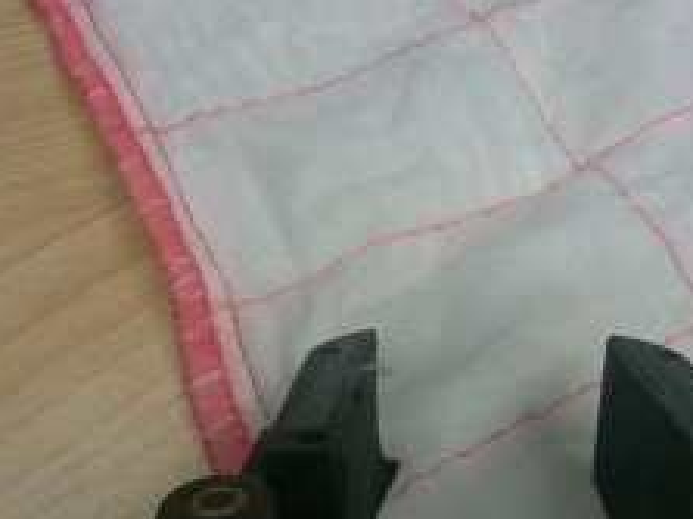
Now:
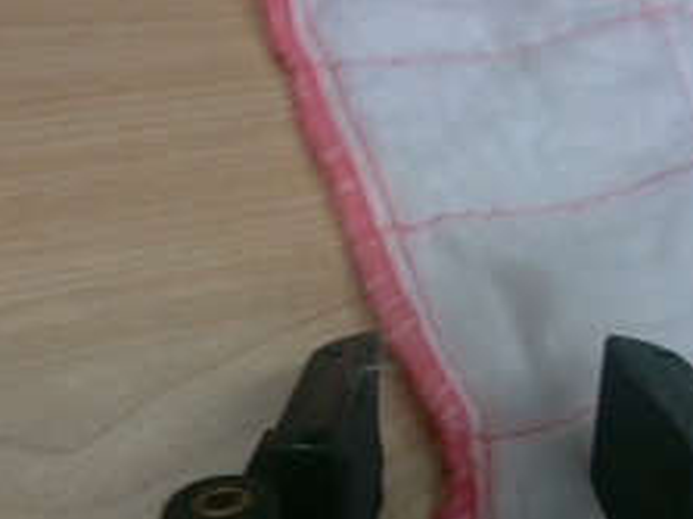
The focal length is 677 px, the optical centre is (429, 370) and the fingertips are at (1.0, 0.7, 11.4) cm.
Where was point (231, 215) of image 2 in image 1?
[15, 140]
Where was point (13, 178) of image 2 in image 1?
out of view
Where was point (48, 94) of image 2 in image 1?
out of view
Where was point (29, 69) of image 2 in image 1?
out of view
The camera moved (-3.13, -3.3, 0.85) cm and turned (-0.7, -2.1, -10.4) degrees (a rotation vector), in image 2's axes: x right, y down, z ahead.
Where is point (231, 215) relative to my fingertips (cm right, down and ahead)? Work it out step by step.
In image 1: (15, 140)
Lens distortion: small
With the camera's turn undone = (15, 140) rotated by (0.7, 2.1, 10.4) degrees = (94, 68)
Parallax in y = 68 - 215 = -147 px
Pixels from centre = 68 - 370 = -302 px
Depth = (focal length * move down - pixels from centre * move ahead) / parallax = (677 * (-3.3) - (-302) * 0.85) / (-147) = (-2234.1 - (-256.7)) / (-147) = -1977.4 / (-147) = 13.5 cm
Right of the camera = (x - centre x) * depth / focal length = (231 - 429) * 13.5 / 677 = -3.9 cm
Down from the camera = (y - centre y) * depth / focal length = (215 - 370) * 13.5 / 677 = -3.1 cm
Offset = (right, down, depth) - fingertips = (-3.9, -3.1, 13.5) - (1.0, 0.7, 11.4) = (-4.9, -3.8, 2.1) cm
Between the fingers? no
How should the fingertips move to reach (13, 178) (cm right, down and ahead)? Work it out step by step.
In image 1: out of view, so can't triangulate
Depth ≈ 13.0 cm
Right of the camera = (x - centre x) * depth / focal length = (13 - 429) * 13.0 / 677 = -8.0 cm
Down from the camera = (y - centre y) * depth / focal length = (178 - 370) * 13.0 / 677 = -3.7 cm
Offset = (right, down, depth) - fingertips = (-8.0, -3.7, 13.0) - (1.0, 0.7, 11.4) = (-9.0, -4.4, 1.6) cm
Between the fingers? no
